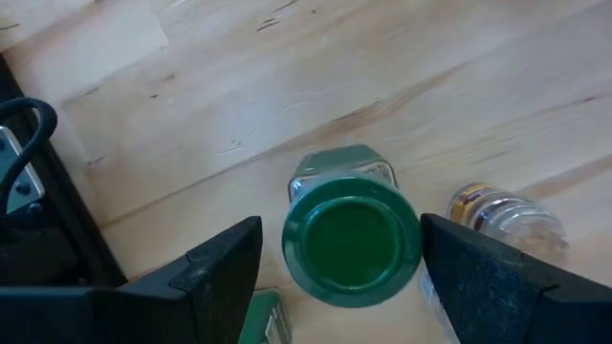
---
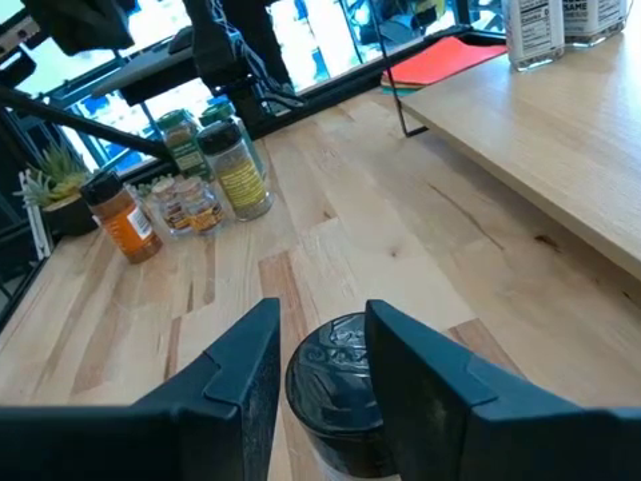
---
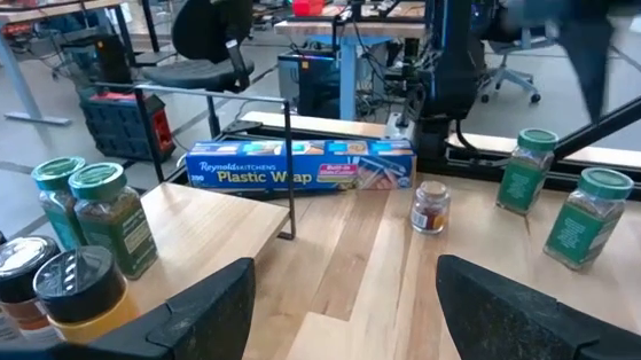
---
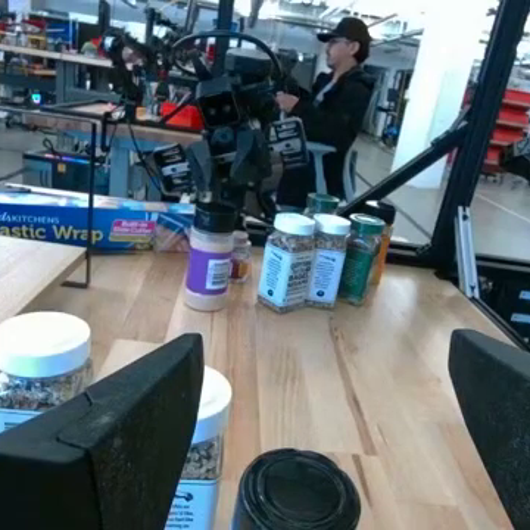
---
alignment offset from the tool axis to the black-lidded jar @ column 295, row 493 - left 0.4 centimeters / down 9.3 centimeters
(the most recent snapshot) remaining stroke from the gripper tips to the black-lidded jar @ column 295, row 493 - 5.0 centimeters
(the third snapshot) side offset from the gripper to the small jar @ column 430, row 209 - right 14.0 centimeters
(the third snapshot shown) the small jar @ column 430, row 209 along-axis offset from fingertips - 33.8 centimeters
